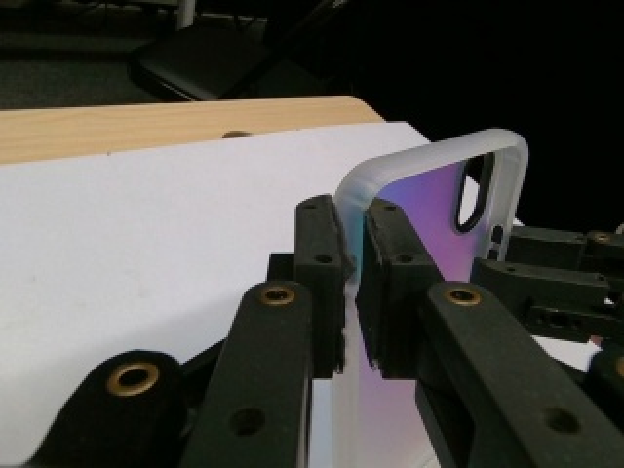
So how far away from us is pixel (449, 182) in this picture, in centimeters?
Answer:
12.7 cm.
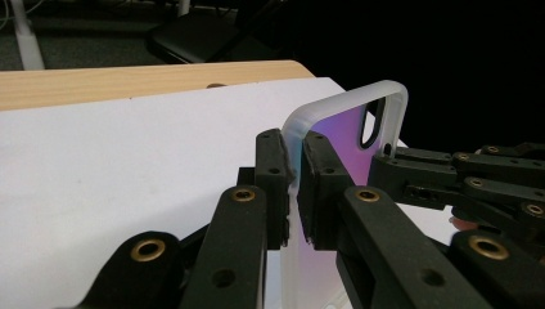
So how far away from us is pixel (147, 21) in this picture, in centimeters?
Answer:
180.1 cm.
